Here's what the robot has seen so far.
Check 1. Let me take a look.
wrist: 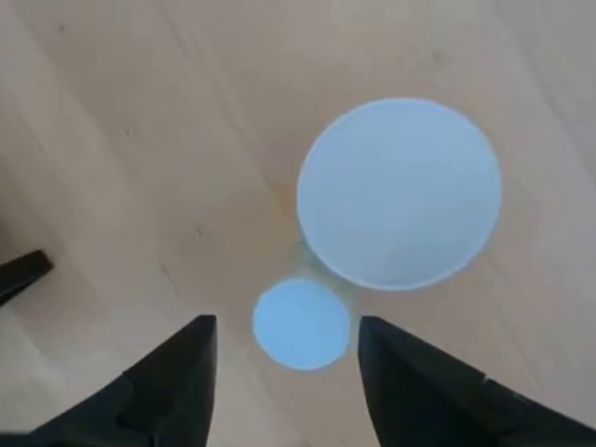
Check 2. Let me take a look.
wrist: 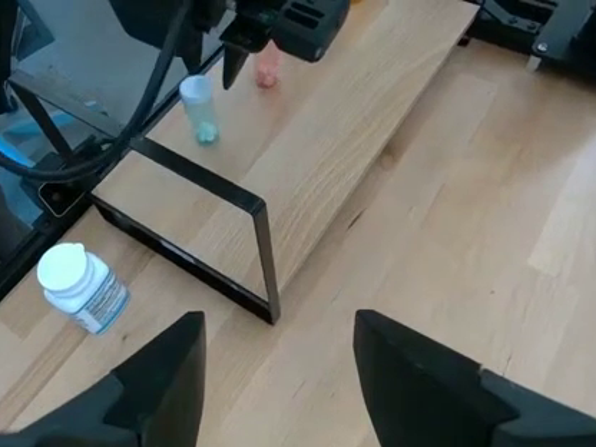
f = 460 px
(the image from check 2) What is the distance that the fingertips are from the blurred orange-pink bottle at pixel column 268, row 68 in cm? 39.4 centimetres
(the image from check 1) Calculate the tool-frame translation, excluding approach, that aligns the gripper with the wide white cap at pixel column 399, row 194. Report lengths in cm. right by 2.5 centimetres, up by 3.1 centimetres
